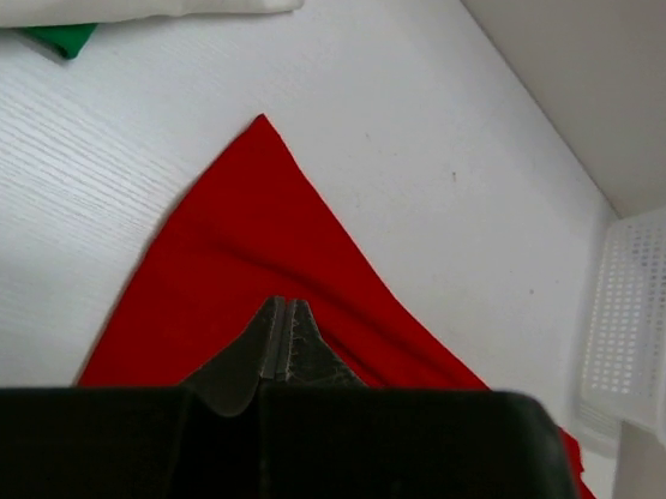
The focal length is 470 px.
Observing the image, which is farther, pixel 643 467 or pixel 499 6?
pixel 643 467

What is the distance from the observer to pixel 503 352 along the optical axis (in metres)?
0.530

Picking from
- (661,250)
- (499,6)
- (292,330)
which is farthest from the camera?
(661,250)

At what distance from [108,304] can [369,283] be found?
0.203 metres

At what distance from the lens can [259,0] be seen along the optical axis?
30.1 centimetres

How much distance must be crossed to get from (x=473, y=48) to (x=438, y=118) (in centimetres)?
9.9

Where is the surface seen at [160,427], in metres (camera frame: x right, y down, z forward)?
(-0.013, 0.014, 0.035)

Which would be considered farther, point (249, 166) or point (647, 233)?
point (647, 233)

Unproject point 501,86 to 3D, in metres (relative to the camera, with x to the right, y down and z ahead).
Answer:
(0.182, -0.177, 0.524)

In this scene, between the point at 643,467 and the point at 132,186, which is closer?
the point at 132,186

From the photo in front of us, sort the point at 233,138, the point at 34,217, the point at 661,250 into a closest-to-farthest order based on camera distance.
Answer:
the point at 34,217
the point at 233,138
the point at 661,250

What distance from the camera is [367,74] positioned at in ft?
1.278

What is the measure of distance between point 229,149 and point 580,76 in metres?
0.432

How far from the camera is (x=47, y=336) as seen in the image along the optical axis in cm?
23.3

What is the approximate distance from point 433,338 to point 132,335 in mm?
280

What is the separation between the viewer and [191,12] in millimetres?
273

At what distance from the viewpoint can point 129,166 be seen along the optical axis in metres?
0.262

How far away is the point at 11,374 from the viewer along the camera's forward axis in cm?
22.2

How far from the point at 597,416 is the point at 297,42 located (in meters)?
0.675

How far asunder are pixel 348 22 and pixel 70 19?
0.219m

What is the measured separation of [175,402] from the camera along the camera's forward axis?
3.9cm

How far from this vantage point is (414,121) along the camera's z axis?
0.429 metres

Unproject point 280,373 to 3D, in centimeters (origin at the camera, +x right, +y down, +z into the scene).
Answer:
(-1.0, 2.3, 8.6)
